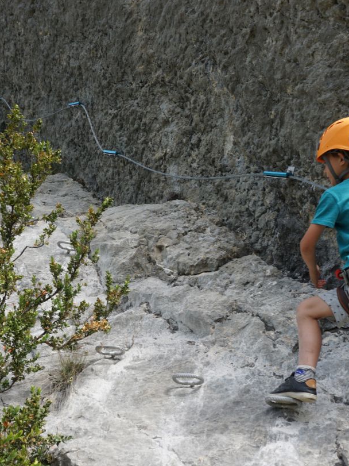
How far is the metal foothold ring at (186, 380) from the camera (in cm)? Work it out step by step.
Opposite edges: (171, 378), (204, 381)
Physical span ≈ 20.4 cm
Span in pixels = sqrt((204 - 171)^2 + (381 - 378)^2) = 33 px
Focal length ≈ 600 px
Distance from the camera = focal length * physical span / span in pixels = 600 * 20.4 / 33 = 370.9 cm
